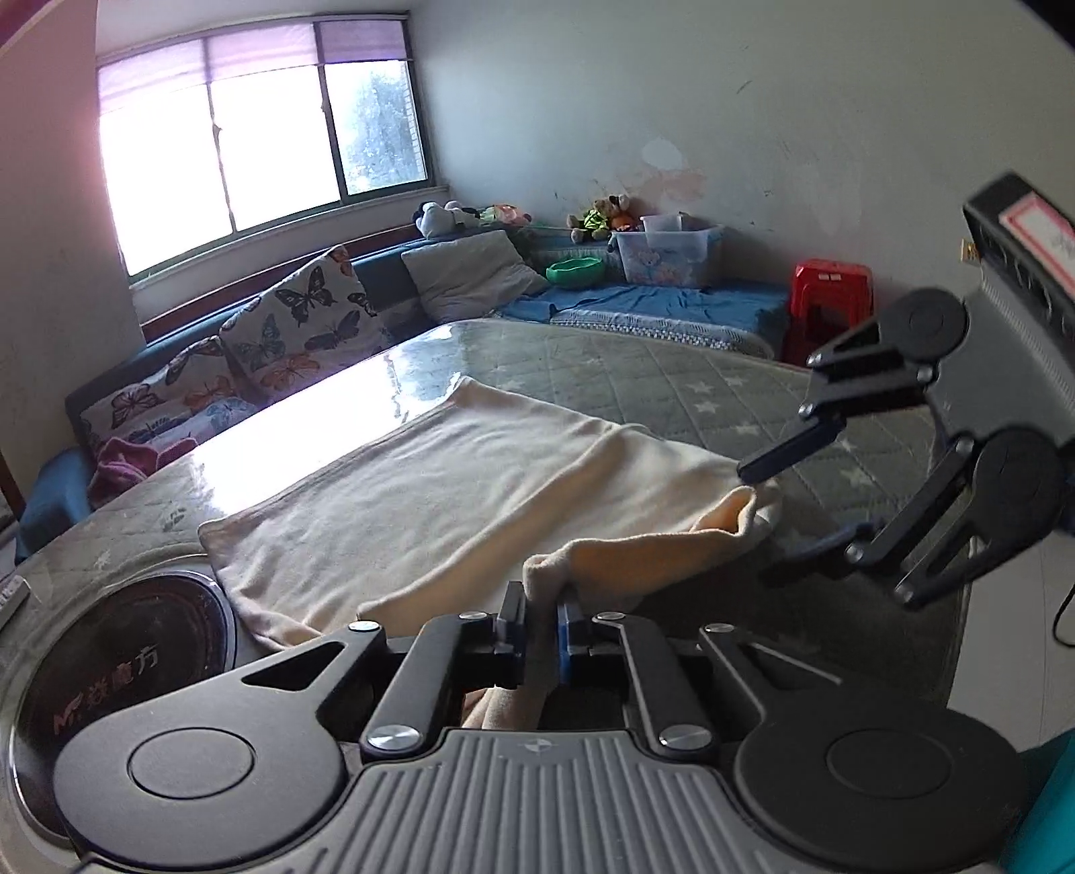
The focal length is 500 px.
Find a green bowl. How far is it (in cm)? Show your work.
Pixel: (576, 271)
Edge pixels: (546, 277), (604, 270)
Apparent span = sqrt((604 - 546)^2 + (277 - 270)^2) = 58 px
True span ≈ 26.3 cm
Distance from the camera = focal length * true span / apparent span = 500 * 26.3 / 58 = 226.7 cm
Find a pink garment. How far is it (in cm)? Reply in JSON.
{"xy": [125, 462], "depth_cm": 108.9}
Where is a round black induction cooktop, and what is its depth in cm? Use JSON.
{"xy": [158, 635], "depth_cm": 25.2}
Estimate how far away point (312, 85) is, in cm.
208.0
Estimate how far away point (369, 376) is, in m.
0.591
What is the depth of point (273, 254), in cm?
225.3
